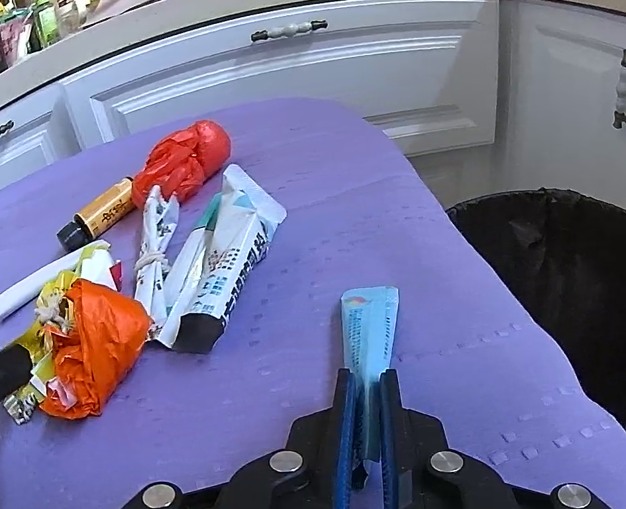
At what distance from the camera does pixel (355,262) appear? In cm, please. 18.7 cm
What is the distance between pixel (516,398) and pixel (419,12), measured point to point? In cm, please. 67.1 cm
Need to know the nearer one: pixel (163,376) or pixel (436,107). pixel (163,376)
If I'm looking through this camera, how far away is pixel (419,12)? In cm, please. 59.1 cm
Judge whether pixel (254,242) lies more than 40 cm away from the camera. no
Estimate the camera's range to pixel (242,357). In cm, please. 15.4 cm
Checking: how far is pixel (254,242) from pixel (436,107)? In cm, please. 63.9 cm
